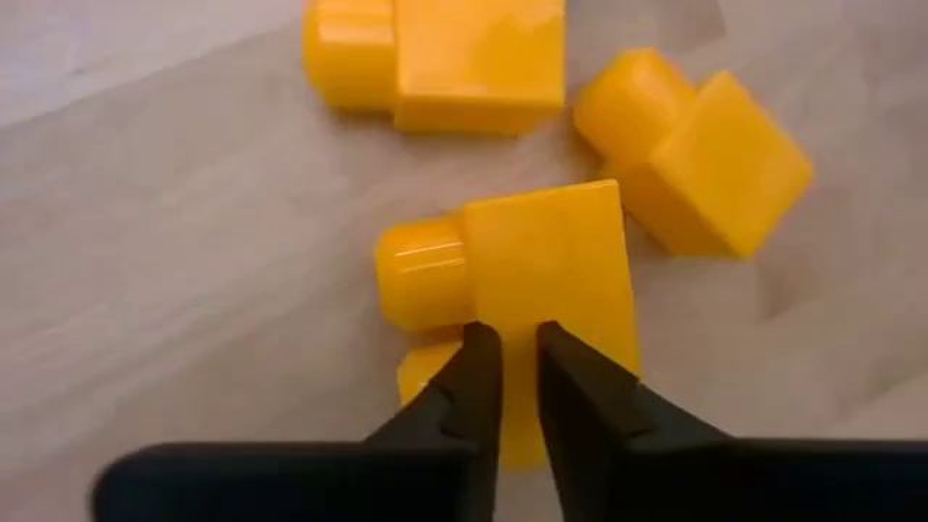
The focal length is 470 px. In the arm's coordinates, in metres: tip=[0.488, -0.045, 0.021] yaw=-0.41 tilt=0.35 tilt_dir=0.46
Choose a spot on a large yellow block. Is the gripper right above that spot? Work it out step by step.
Large yellow block: at (527, 267)
Spot straight below the gripper: (486, 327)
Offset right in the image ≈ 0.000 m
Offset up in the image ≈ 0.020 m
Image right, in the arm's axes = (cos(yaw), sin(yaw)) = (cos(-0.41), sin(-0.41)) = (0.917, -0.399)
Image up, in the arm's axes = (-sin(yaw), cos(yaw)) = (0.399, 0.917)
Move = offset right · image right + offset up · image up = 0.000 · (0.917, -0.399) + 0.020 · (0.399, 0.917) = (0.008, 0.018) m
Target = tip + move = (0.488, -0.045) + (0.008, 0.018) = (0.496, -0.027) m
Length of the move = √(0.008² + 0.018²) = 0.01970 m
Lined up (within 0.02 m)? 0.01970 < 0.02, so yes
